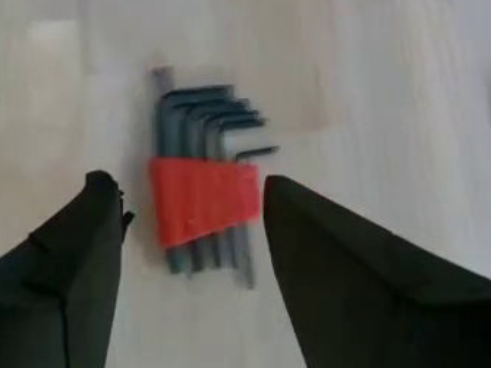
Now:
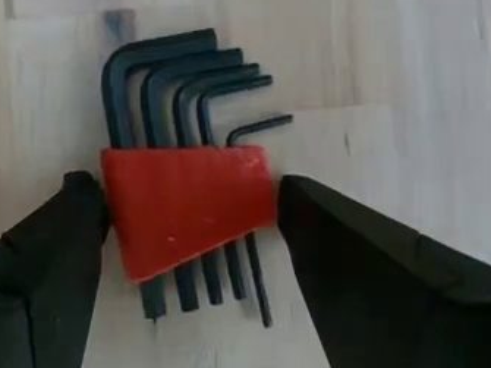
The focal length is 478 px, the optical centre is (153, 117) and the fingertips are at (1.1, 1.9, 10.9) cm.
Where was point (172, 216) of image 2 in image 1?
[192, 205]
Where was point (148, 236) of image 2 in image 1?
[176, 217]
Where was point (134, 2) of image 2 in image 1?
[173, 62]
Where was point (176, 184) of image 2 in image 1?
[196, 183]
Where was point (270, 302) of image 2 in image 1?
[254, 271]
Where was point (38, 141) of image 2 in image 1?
[108, 157]
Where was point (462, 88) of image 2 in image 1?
[389, 118]
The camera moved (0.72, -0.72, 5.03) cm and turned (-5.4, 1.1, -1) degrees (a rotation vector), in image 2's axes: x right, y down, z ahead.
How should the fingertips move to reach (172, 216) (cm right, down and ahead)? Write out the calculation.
Match in image 1: (192, 205)
Lens distortion: small
Without the rotation = (192, 205) rotated by (5.4, -1.1, 1) degrees = (181, 160)
Shift in y = 160 - 216 = -56 px
Pixels from centre = 160 - 117 = 43 px
Depth = (focal length * move down - pixels from centre * move ahead) / shift = (478 * (-0.72) - 43 * 5.03) / (-56) = (-344.16 - 216.29) / (-56) = -560.45 / (-56) = 10.0 cm
Right of the camera = (x - centre x) * depth / focal length = (172 - 153) * 10.0 / 478 = 0.4 cm
Down from the camera = (y - centre y) * depth / focal length = (216 - 117) * 10.0 / 478 = 2.1 cm
Offset = (right, down, depth) - fingertips = (0.4, 2.1, 10.0) - (1.1, 1.9, 10.9) = (-0.7, 0.2, -0.9) cm
Between the fingers? yes
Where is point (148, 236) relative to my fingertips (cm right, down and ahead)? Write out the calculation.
Match in image 1: (176, 217)
Lens distortion: small
Without the rotation = (176, 217) rotated by (5.4, -1.1, 1) degrees = (165, 171)
Shift in y = 171 - 236 = -65 px
Pixels from centre = 171 - 117 = 54 px
Depth = (focal length * move down - pixels from centre * move ahead) / shift = (478 * (-0.72) - 54 * 5.03) / (-65) = (-344.16 - 271.62) / (-65) = -615.78 / (-65) = 9.5 cm
Right of the camera = (x - centre x) * depth / focal length = (148 - 153) * 9.5 / 478 = -0.1 cm
Down from the camera = (y - centre y) * depth / focal length = (236 - 117) * 9.5 / 478 = 2.4 cm
Offset = (right, down, depth) - fingertips = (-0.1, 2.4, 9.5) - (1.1, 1.9, 10.9) = (-1.2, 0.5, -1.4) cm
Between the fingers? yes
